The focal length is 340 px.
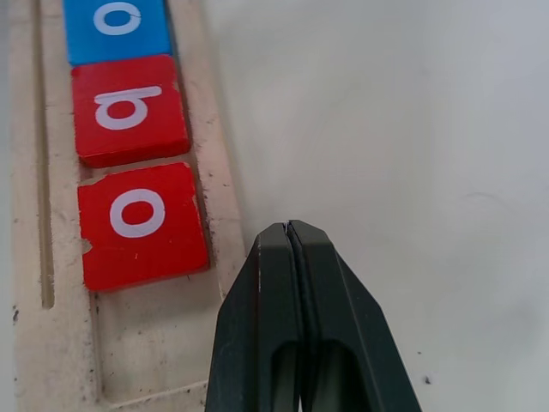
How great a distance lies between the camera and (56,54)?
0.112 m

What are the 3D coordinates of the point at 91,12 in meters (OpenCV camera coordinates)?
(-0.059, -0.063, 0.110)

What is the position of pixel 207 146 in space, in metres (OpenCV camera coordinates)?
(-0.020, -0.019, 0.108)

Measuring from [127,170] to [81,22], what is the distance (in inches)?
2.10

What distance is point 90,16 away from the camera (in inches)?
4.34

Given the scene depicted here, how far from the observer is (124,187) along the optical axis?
9.6 centimetres

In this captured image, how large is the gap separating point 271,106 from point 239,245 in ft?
0.165

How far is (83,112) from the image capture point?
0.101m

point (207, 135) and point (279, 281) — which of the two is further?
point (207, 135)

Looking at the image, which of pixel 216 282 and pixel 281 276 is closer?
pixel 281 276

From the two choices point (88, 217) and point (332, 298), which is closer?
point (332, 298)

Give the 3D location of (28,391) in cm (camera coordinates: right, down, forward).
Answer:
(-5.9, 4.5, 8.1)

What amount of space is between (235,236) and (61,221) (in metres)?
0.050

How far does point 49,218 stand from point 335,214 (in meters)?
0.085

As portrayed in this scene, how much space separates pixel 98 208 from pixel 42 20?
72 millimetres

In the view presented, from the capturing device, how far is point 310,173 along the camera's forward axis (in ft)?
0.362

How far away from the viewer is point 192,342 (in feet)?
0.303

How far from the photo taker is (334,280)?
0.068 m

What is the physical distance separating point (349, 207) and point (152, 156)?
64 millimetres

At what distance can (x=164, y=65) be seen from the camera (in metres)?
0.110

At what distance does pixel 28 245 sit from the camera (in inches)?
3.70
